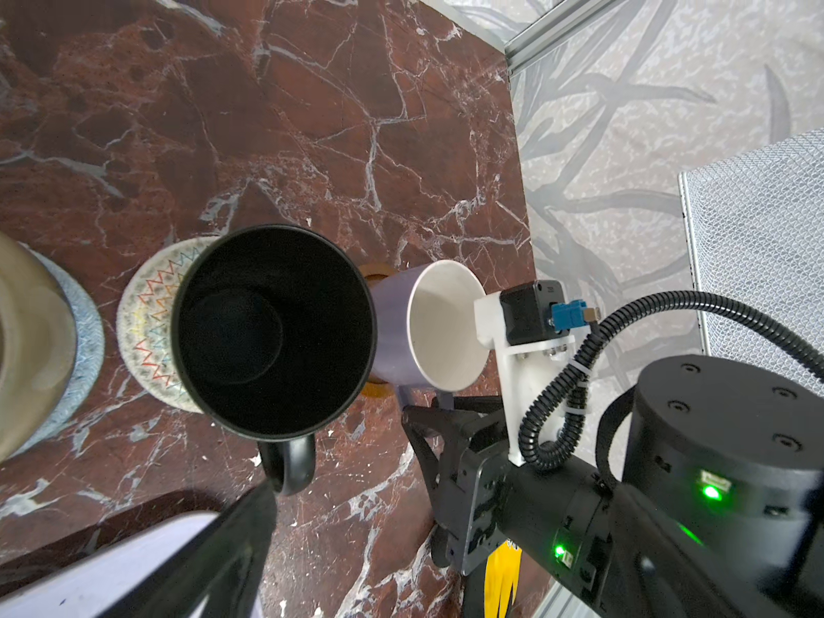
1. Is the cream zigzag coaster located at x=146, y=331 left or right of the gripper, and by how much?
0.167 m to the left
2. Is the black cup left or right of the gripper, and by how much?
0.115 m to the left
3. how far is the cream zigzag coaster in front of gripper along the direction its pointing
around 0.112 m
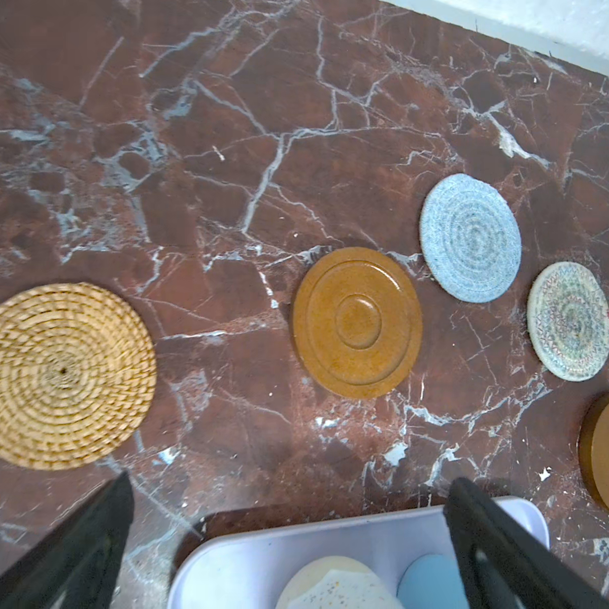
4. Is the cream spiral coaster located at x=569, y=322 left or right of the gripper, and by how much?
0.274 m to the right
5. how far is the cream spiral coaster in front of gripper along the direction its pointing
around 0.221 m
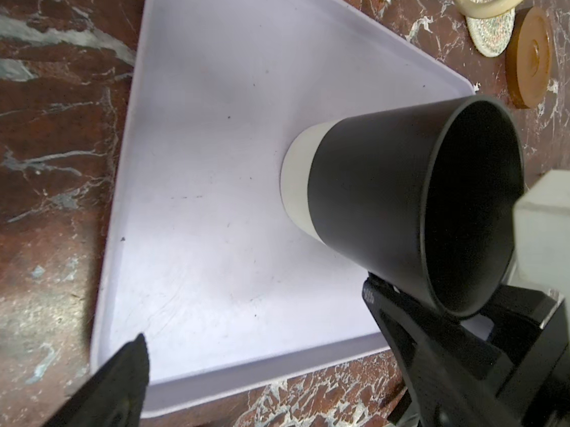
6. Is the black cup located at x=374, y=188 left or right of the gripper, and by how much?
0.041 m to the right
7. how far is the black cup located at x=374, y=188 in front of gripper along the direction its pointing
around 0.064 m
